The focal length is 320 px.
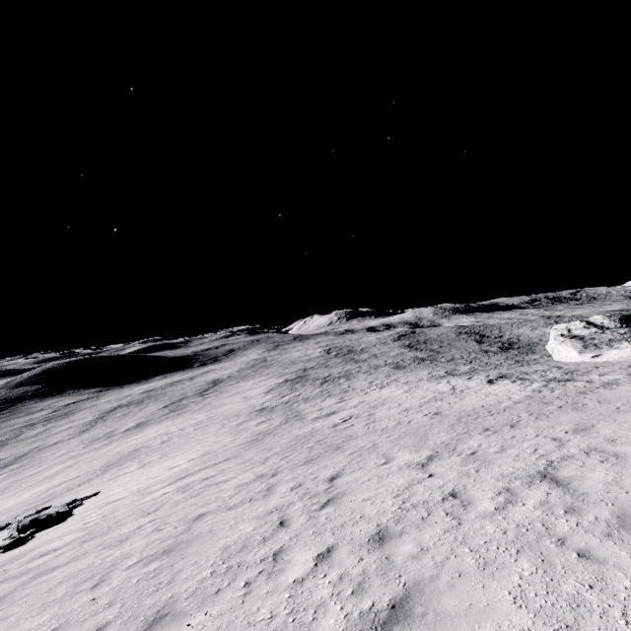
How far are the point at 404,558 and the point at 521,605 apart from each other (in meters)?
1.85

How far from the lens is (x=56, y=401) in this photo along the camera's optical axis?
77125 millimetres

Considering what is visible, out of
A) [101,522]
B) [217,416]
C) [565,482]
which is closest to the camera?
[565,482]

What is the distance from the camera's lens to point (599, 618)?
3.59 metres

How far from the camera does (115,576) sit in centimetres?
705

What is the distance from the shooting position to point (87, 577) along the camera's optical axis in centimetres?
738

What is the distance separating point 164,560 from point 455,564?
20.7 ft

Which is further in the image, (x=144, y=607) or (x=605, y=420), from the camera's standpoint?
(x=605, y=420)

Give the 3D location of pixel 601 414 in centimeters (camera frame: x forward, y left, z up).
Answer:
(1092, -992, -343)

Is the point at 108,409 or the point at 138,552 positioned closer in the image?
the point at 138,552

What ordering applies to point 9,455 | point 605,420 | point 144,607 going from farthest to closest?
point 9,455
point 605,420
point 144,607

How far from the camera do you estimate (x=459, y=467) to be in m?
8.77

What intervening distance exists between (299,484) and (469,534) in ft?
18.8

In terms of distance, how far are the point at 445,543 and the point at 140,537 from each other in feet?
26.9

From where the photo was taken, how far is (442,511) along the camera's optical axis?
6668 millimetres

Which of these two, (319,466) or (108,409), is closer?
(319,466)

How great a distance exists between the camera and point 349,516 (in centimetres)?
732

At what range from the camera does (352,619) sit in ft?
14.4

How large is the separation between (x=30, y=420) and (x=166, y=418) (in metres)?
42.1

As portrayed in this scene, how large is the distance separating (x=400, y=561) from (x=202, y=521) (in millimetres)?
6096

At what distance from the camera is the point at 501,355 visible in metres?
50.9

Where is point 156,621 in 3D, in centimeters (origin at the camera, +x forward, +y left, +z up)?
(523, 264, -508)

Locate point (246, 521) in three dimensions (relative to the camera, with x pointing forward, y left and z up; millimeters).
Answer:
(8297, 1802, -5406)
